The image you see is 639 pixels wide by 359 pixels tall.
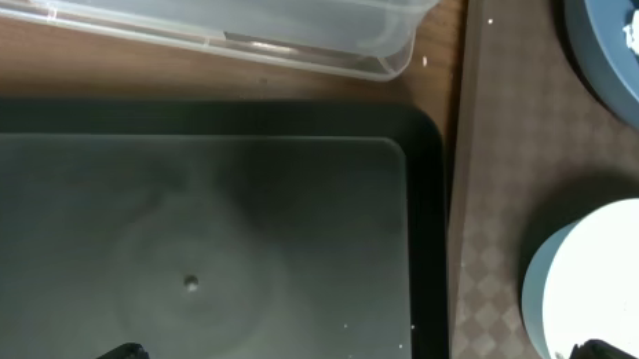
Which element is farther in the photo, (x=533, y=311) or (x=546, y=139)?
(x=546, y=139)

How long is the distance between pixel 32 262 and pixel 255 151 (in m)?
0.13

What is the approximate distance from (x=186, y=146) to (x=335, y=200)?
0.09m

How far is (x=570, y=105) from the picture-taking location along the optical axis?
280 mm

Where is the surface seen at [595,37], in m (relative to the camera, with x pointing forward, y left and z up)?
(0.232, -0.149, 0.077)

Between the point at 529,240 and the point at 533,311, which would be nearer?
the point at 533,311

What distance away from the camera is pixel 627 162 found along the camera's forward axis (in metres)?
0.28

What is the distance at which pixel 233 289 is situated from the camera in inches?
9.85

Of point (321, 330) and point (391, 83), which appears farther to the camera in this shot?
point (391, 83)

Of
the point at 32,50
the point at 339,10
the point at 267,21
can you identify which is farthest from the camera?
the point at 32,50

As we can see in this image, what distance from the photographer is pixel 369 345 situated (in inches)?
9.88

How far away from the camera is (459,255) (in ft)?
0.86

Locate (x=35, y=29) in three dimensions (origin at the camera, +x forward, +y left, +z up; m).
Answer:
(0.265, 0.156, 0.082)

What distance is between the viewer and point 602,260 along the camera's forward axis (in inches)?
9.71

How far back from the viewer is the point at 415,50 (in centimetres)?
27.8

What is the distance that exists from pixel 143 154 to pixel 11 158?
67mm

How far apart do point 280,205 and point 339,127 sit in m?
0.06

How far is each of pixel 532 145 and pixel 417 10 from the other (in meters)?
0.12

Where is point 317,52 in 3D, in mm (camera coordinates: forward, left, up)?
(270, 0, 74)

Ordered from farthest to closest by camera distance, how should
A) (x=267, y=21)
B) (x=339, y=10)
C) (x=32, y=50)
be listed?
(x=32, y=50) > (x=267, y=21) > (x=339, y=10)

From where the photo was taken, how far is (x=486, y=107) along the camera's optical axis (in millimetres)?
275

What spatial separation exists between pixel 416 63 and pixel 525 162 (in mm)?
92

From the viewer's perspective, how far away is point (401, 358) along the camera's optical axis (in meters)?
0.25
